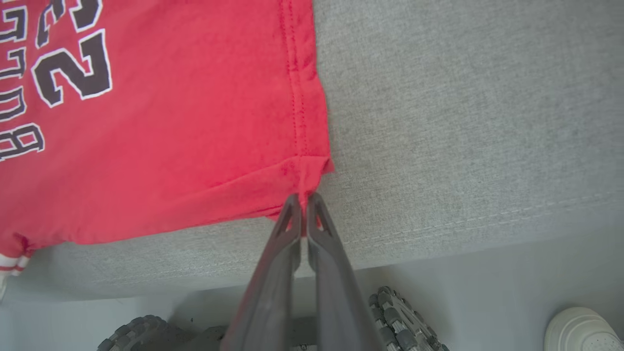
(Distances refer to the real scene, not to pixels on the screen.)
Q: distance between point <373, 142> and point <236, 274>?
Approximately 13.3 centimetres.
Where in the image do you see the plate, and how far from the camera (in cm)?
I don't see the plate anywhere in the frame.
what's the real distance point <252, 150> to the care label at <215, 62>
The camera can't see the care label from here.
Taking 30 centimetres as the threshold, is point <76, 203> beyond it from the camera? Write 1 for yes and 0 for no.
0
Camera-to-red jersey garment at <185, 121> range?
Estimated at 15.2 centimetres.
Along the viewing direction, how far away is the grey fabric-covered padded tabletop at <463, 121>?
About 13.4 centimetres from the camera.
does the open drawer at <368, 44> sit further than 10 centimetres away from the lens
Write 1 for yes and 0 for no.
I can't spot any open drawer.
